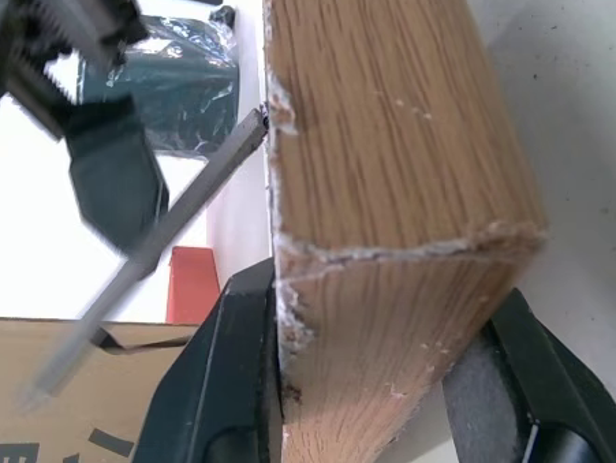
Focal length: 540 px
camera range to the surface at <592, 56>: 11.8 centimeters
3D dist the surface at <273, 100> to the surface at <376, 123>: 1.3 centimeters
viewer distance to the surface at <282, 73>: 7.0 centimeters
the surface at <376, 123> distance to camera: 6.7 centimeters
distance from camera to the surface at <541, 219>: 6.0 centimeters
depth reading for the surface at <273, 100>: 6.7 centimeters
